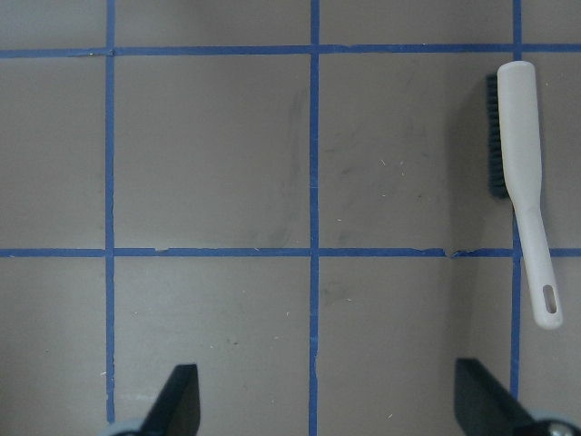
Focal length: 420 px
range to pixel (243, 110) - 0.496 metres
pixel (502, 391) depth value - 0.121 metres
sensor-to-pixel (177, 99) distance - 0.498 metres
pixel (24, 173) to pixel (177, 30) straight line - 0.251 metres
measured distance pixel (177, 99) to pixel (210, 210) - 0.136 metres
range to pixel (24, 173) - 0.503 metres
